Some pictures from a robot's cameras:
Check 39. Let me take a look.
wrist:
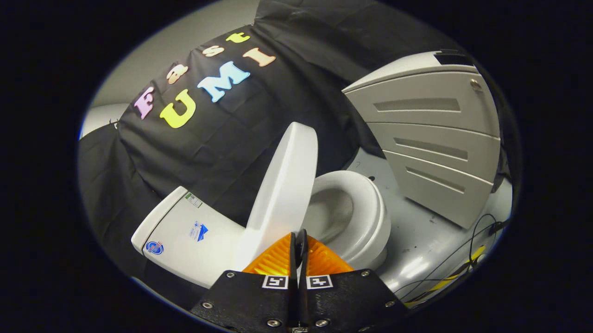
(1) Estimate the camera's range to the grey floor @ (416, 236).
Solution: The grey floor @ (416, 236) sits about 357 mm away.
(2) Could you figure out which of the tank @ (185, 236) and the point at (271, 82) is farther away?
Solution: My answer is the point at (271, 82).
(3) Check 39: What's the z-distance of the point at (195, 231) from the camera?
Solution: Looks like 292 mm.
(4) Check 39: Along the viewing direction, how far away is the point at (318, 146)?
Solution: The camera is 1028 mm from the point at (318, 146).
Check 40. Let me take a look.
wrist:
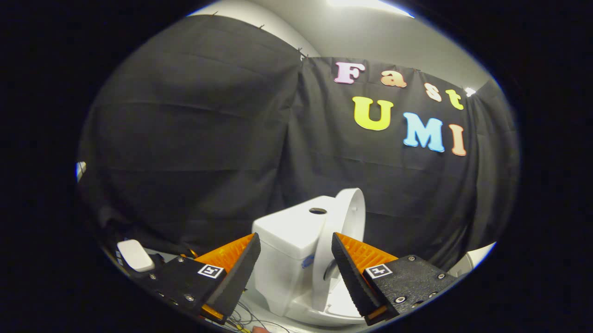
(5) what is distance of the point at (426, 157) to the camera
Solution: That's 814 mm.
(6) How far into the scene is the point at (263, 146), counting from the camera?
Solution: It's roughly 1005 mm from the lens.
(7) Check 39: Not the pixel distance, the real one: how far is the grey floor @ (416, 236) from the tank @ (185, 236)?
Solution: Best guess: 684 mm.
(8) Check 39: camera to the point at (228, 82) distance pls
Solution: Looks like 834 mm.
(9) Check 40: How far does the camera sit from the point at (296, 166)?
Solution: I'd estimate 1089 mm.
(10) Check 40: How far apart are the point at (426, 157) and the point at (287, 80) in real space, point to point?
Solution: That's roughly 1353 mm.
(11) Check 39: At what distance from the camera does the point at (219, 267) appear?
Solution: About 250 mm from the camera.
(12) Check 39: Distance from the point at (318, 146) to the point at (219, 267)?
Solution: Straight line: 958 mm.
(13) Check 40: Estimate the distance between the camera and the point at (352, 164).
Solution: That's 1012 mm.
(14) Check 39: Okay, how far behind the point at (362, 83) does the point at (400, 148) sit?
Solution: Depth difference is 77 mm.
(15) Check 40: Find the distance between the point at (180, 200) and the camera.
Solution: The depth is 615 mm.
